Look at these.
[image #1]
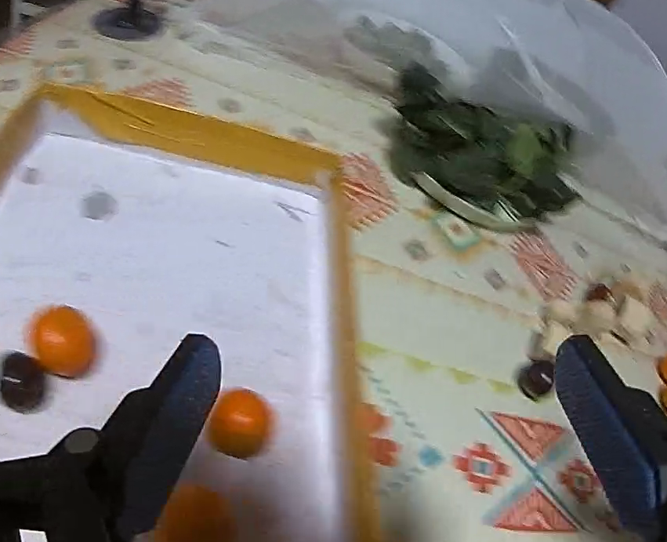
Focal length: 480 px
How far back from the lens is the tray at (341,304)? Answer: 27.0 cm
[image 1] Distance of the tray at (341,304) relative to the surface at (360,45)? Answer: 34.5 cm
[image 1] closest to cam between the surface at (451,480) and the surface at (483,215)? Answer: the surface at (451,480)
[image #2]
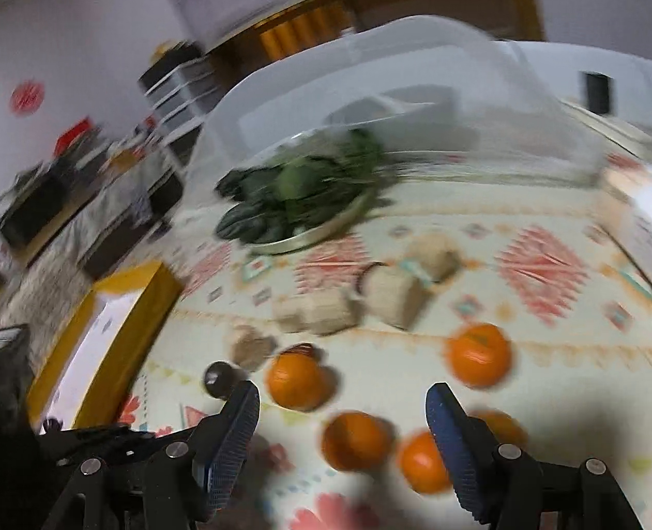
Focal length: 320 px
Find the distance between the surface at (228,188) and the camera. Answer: 39.8 cm
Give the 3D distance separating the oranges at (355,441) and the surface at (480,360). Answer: 7.3 cm
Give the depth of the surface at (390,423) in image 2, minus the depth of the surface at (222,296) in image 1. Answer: -11.3 cm
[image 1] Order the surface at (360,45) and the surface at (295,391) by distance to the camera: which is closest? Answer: the surface at (295,391)
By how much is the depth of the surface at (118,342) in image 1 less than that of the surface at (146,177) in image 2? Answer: 119.2 cm
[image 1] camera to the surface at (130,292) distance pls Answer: 25.0 cm
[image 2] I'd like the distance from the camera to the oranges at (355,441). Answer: 13.3 cm
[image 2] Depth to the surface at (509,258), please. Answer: 21.4 cm
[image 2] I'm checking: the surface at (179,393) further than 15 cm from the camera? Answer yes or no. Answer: yes
